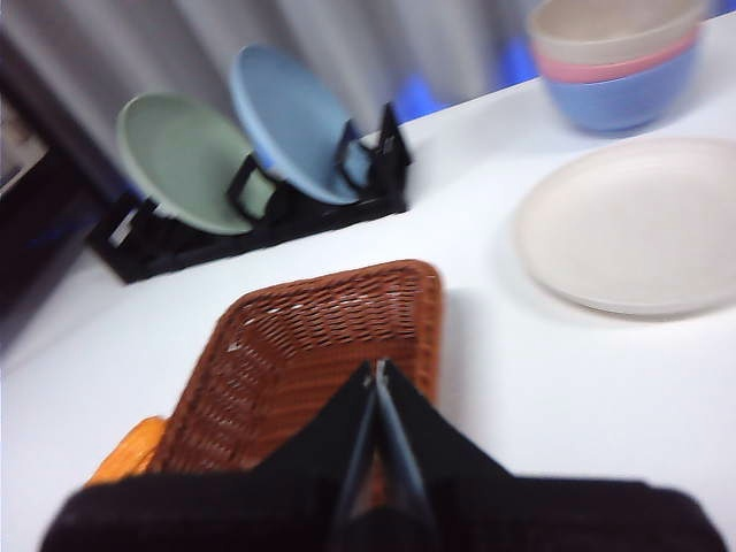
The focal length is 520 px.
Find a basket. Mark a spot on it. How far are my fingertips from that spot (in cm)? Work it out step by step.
Where the fingertips would meet: at (381, 398), depth ≈ 12.3 cm
Basket: at (282, 350), depth ≈ 46.1 cm
Forward = object depth - fingertip depth = 46.1 - 12.3 = 33.8 cm
Right of the fingertips ≈ -8.5 cm
Down from the fingertips ≈ 3.8 cm
Distance = sqrt(forward^2 + right^2 + down^2) = sqrt(33.8^2 + (-8.5)^2 + 3.8^2) = 35.1 cm
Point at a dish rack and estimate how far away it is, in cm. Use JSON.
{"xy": [144, 244], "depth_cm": 67.9}
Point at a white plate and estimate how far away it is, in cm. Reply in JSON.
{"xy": [627, 230], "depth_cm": 42.7}
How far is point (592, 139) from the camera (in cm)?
55.1
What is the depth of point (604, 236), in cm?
43.2
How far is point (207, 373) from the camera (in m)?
0.406
